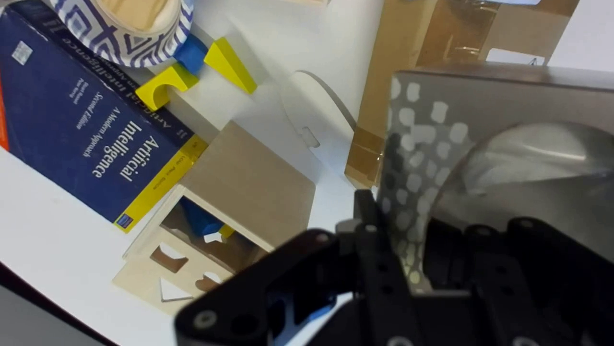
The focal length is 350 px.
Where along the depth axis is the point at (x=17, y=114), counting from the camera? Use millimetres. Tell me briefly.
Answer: Maybe 412 mm.
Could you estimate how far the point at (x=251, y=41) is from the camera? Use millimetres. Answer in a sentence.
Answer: I'd estimate 371 mm.
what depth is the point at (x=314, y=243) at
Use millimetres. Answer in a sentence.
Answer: The point at (x=314, y=243) sits about 116 mm away.
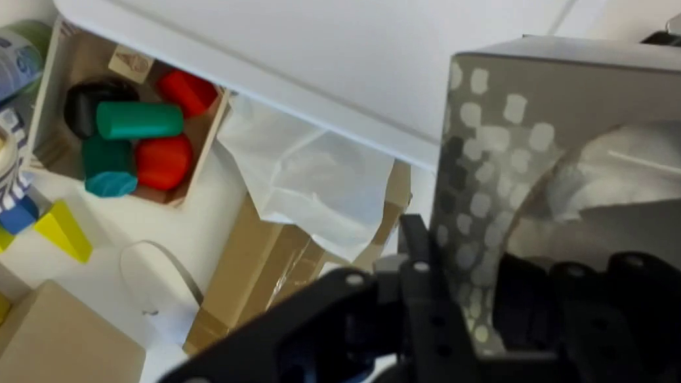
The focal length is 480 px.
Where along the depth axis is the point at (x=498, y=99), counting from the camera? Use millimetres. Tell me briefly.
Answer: Maybe 113 mm.
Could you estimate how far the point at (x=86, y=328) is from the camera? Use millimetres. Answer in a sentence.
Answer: I'd estimate 490 mm.
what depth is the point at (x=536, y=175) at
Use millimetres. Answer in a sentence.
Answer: The point at (x=536, y=175) sits about 112 mm away.
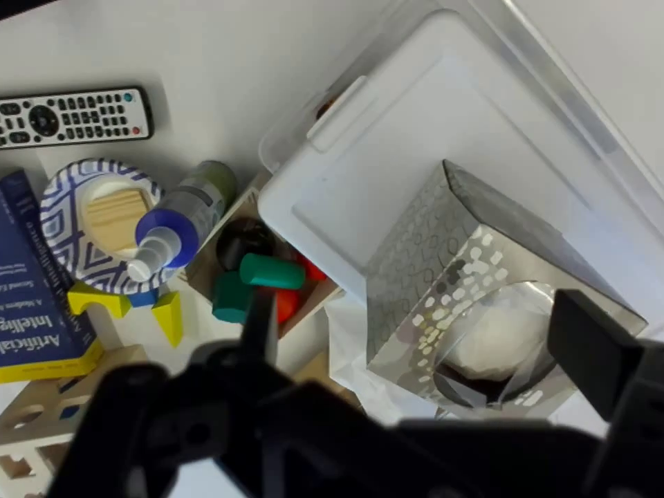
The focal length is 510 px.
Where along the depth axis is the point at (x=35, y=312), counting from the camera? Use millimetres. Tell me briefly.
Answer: Maybe 555 mm.
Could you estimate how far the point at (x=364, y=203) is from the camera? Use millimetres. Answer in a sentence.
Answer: I'd estimate 384 mm.
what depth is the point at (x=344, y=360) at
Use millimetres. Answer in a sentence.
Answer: The point at (x=344, y=360) sits about 518 mm away.
